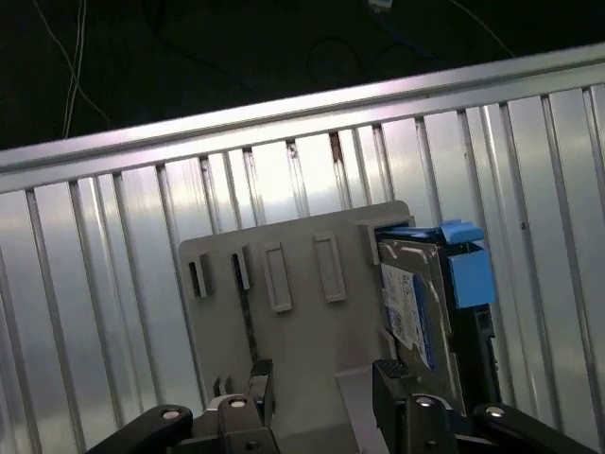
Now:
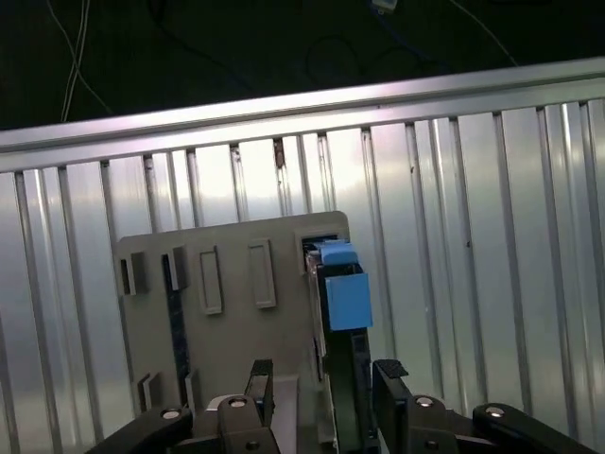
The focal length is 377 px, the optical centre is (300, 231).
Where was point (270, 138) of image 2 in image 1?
[326, 133]
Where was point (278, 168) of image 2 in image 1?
[334, 163]
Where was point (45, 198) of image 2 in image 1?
[102, 205]
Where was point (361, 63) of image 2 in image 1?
[361, 62]
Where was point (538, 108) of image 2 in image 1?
[583, 89]
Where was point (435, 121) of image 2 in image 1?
[485, 107]
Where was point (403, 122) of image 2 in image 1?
[455, 110]
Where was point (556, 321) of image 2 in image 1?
out of view
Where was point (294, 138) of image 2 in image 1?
[349, 131]
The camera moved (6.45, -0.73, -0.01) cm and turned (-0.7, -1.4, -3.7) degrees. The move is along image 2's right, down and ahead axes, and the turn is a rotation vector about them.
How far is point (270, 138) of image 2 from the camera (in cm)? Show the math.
In image 1: (326, 133)
Lens distortion: small
Corrected for the turn = (326, 133) rotated by (0.7, 1.4, 3.7) degrees = (342, 130)
Parallax in x = 342 - 270 = 72 px
Pixels from centre = 342 - 300 = 42 px
Depth = (focal length · move right - pixels from centre · move ahead) / parallax = (377 · 6.45 - 42 · (-0.01)) / 72 = (2431.65 - (-0.42)) / 72 = 2432.07 / 72 = 33.8 cm
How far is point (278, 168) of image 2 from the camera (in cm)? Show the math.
In image 1: (334, 163)
Lens distortion: small
Corrected for the turn = (334, 163) rotated by (0.7, 1.4, 3.7) degrees = (348, 161)
Parallax in x = 348 - 278 = 70 px
Pixels from centre = 348 - 300 = 48 px
Depth = (focal length · move right - pixels from centre · move ahead) / parallax = (377 · 6.45 - 48 · (-0.01)) / 70 = (2431.65 - (-0.48)) / 70 = 2432.13 / 70 = 34.7 cm
